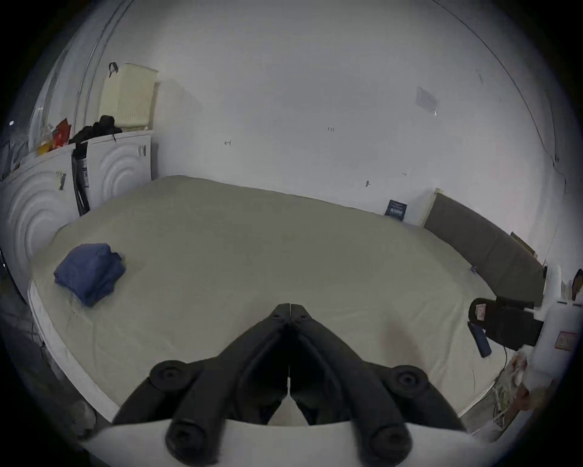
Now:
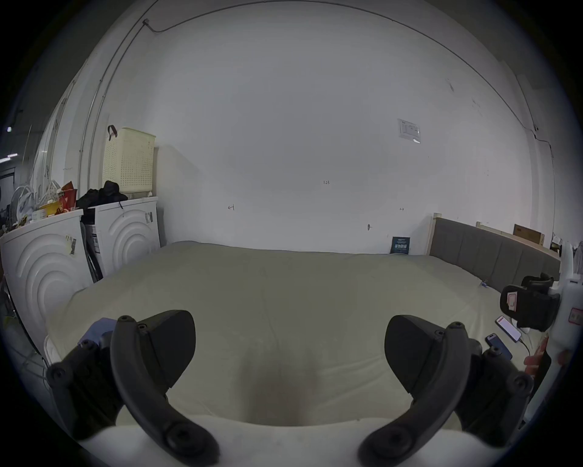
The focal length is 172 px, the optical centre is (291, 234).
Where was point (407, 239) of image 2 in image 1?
[404, 206]
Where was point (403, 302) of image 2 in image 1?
[390, 260]
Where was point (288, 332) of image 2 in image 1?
[264, 263]
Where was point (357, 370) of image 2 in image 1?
[333, 315]
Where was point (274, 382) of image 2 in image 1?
[238, 312]
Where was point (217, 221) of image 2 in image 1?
[212, 156]
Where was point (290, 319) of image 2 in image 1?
[269, 251]
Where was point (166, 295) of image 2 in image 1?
[147, 220]
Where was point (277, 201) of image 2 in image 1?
[276, 140]
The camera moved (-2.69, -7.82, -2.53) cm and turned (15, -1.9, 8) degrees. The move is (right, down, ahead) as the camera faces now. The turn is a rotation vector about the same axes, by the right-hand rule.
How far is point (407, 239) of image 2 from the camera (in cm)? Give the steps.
In image 1: (404, 206)
Lens distortion: too large to triangulate
Estimated depth ≈ 117.8 cm
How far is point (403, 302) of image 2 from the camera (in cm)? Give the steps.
In image 1: (390, 260)
Lens distortion: too large to triangulate
Estimated depth ≈ 54.8 cm
